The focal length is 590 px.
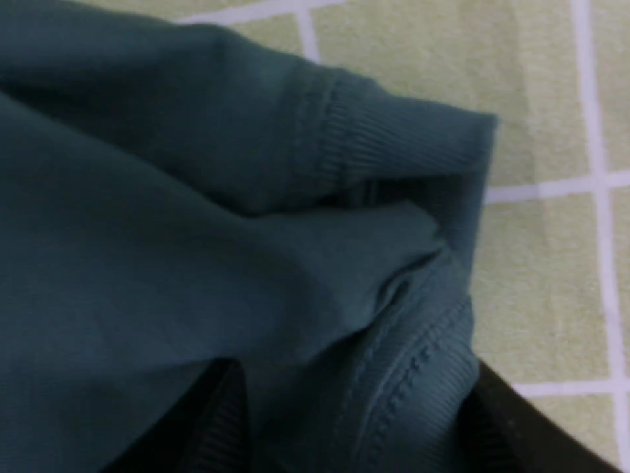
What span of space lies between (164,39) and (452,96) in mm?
55

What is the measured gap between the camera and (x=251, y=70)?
0.364 ft

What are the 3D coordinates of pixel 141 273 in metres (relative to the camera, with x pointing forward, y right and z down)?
(0.110, -0.032, 0.007)

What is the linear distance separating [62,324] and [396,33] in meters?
0.083

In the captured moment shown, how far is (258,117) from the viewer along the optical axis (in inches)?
4.35

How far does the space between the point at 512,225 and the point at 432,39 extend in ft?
0.129

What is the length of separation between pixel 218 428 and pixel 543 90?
0.083 metres

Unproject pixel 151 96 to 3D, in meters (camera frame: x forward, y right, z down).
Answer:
(0.114, -0.031, -0.027)

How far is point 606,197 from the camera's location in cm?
11.3

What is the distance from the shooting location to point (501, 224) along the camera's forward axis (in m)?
0.117

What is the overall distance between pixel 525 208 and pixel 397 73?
0.119 feet

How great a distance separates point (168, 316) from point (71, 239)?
0.023m

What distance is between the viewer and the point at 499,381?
100 millimetres

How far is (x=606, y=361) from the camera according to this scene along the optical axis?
122 mm

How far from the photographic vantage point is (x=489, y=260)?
11.9cm

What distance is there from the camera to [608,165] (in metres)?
0.112

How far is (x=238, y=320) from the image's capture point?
4.25 inches

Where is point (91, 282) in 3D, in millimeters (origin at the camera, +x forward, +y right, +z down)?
(110, -41, 8)
